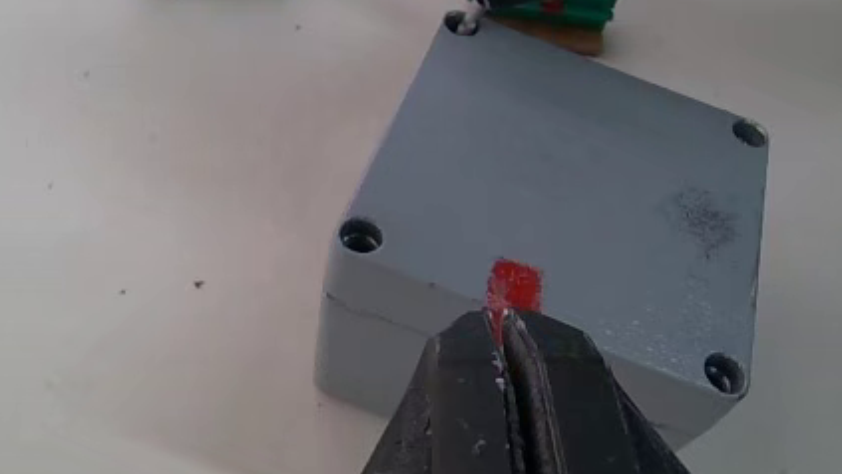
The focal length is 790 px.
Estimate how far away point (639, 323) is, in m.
0.135
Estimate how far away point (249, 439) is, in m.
0.168
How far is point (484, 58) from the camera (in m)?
0.163
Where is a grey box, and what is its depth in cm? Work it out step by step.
Pixel: (528, 154)
Opposite edges: (348, 208), (758, 253)
Apparent size = √((758 - 348)² + (253 - 208)²) = 412 px
Real size ≈ 7.8 cm
Depth = focal length · real size / apparent size = 790 · 7.8 / 412 = 15.0 cm
